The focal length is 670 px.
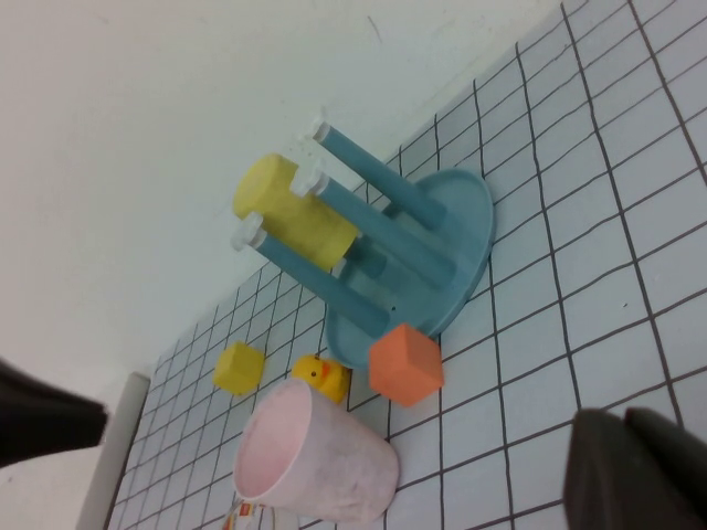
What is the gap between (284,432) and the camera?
17.05 inches

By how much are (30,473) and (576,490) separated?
3.522ft

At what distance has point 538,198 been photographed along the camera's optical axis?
0.47 metres

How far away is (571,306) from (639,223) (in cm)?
6.2

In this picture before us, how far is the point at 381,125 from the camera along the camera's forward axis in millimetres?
656

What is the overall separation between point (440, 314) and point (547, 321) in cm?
8.0

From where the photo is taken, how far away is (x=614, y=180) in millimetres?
425

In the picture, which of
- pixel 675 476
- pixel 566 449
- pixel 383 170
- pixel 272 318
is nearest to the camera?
pixel 675 476

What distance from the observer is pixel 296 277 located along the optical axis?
0.47 metres

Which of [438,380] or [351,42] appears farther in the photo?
[351,42]

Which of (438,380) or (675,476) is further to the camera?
(438,380)

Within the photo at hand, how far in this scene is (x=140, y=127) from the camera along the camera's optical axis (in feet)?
2.15

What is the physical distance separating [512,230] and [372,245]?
119mm

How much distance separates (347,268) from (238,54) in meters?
0.22

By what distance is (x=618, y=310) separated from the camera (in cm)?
37.3

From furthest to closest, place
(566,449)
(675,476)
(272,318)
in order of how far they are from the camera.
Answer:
1. (272,318)
2. (566,449)
3. (675,476)

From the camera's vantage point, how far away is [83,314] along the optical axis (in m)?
0.83

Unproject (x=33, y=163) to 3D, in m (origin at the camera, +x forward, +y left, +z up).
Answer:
(0.683, 0.315, 0.111)

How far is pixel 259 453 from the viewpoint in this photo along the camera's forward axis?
1.413ft

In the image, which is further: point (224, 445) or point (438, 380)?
point (224, 445)

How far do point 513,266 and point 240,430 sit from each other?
30.4cm

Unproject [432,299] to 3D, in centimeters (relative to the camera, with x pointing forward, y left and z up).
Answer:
(47.8, -6.3, -1.9)

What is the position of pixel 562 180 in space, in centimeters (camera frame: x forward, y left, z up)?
(46.2, -15.0, 6.4)
